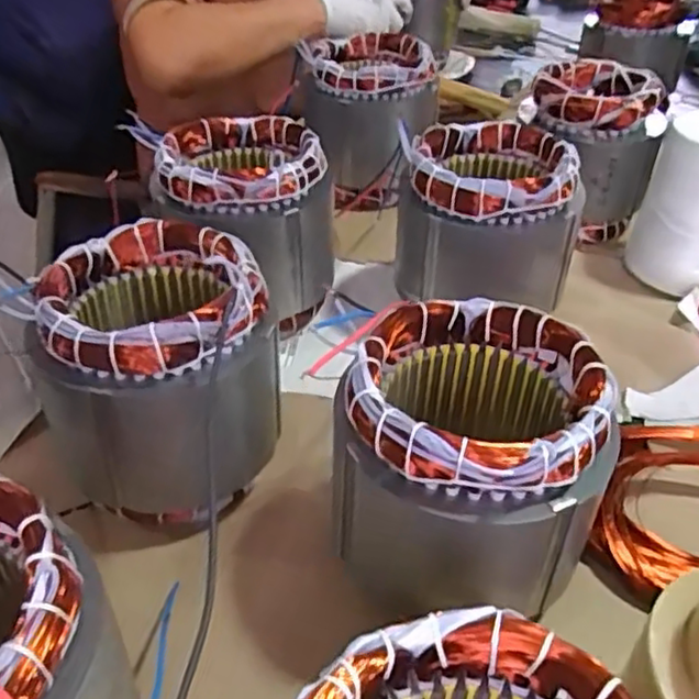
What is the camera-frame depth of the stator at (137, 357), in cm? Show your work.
Edge pixels: (150, 218), (150, 524)
Real size across the view ≈ 20.7 cm
Apparent size = 524 − 218 = 306 px
Focal length ≈ 720 px
Distance = focal length × real size ÷ apparent size = 720 × 20.7 ÷ 306 = 48.7 cm
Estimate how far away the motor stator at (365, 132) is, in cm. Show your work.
Edge pixels: (365, 35), (365, 211)
Real size across the view ≈ 20.8 cm
Apparent size = 211 − 35 = 176 px
Distance = focal length × real size ÷ apparent size = 720 × 20.8 ÷ 176 = 85.1 cm
